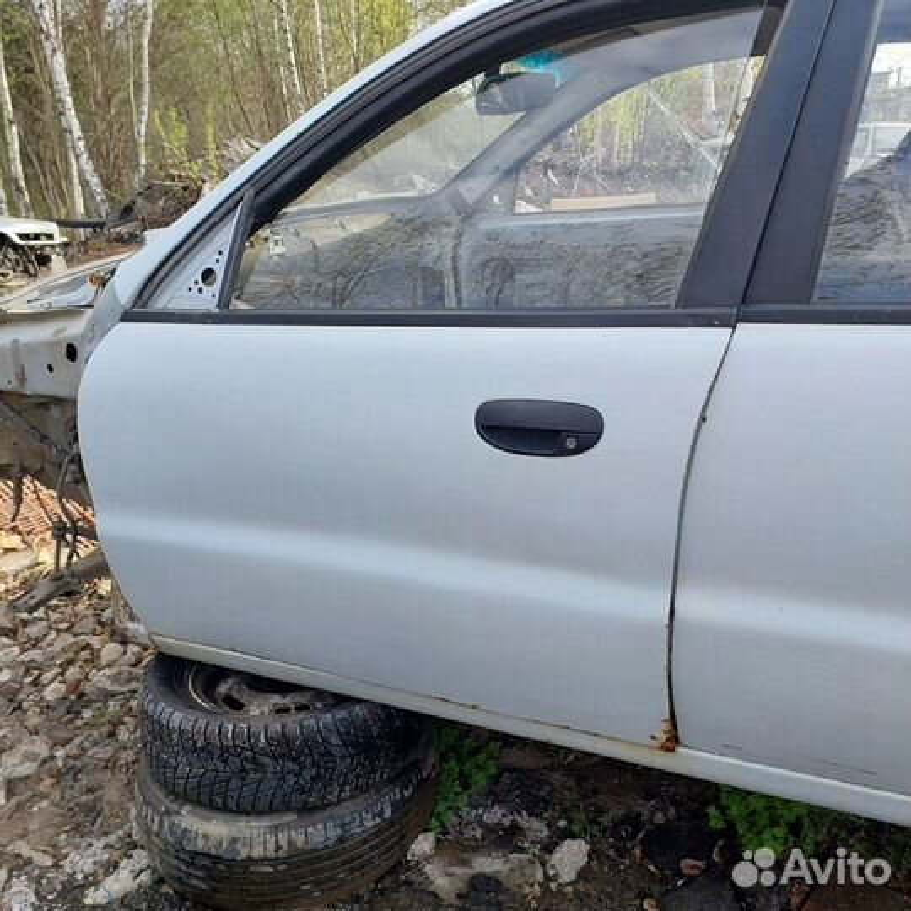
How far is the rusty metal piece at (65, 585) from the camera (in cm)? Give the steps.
Endpoints: (13, 610), (105, 559)
Physical size ≈ 32.3 cm
Size in pixels = sqrt((105 - 13)^2 + (610 - 559)^2) = 105 px
Focal length ≈ 840 px
Distance = focal length * physical size / size in pixels = 840 * 32.3 / 105 = 258.4 cm
